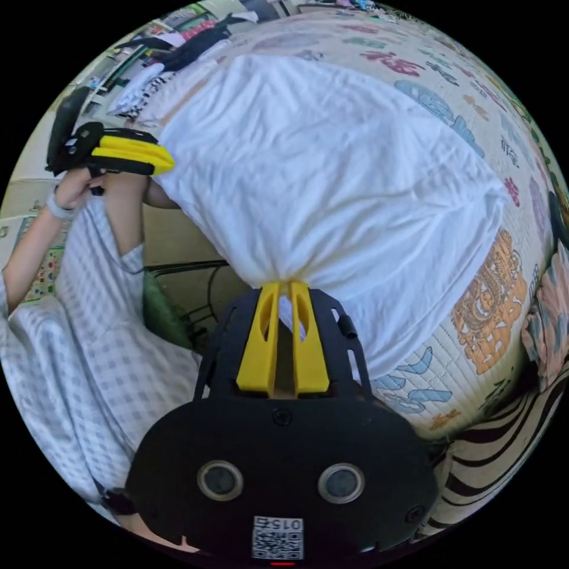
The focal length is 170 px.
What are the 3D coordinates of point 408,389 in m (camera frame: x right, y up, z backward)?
(0.138, -0.115, -0.131)

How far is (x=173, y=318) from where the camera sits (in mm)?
224

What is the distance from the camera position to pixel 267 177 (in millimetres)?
141

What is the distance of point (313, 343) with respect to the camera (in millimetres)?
74

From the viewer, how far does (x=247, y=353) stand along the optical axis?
70mm

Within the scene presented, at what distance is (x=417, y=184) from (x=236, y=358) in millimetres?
196

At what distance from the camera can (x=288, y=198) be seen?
0.460 ft

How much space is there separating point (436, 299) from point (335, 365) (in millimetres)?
131

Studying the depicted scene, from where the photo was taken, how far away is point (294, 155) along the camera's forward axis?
0.134 meters

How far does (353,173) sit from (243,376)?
17.2 centimetres

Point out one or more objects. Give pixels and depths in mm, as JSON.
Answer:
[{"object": "white t-shirt", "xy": [332, 171], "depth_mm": 131}]

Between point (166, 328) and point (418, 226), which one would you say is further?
point (166, 328)

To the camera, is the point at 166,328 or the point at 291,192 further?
the point at 166,328

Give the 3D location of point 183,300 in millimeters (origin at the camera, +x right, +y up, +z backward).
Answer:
(-523, -78, -770)

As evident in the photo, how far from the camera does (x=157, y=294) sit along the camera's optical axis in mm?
222

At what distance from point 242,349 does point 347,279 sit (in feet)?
0.329

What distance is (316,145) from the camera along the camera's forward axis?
0.128 metres
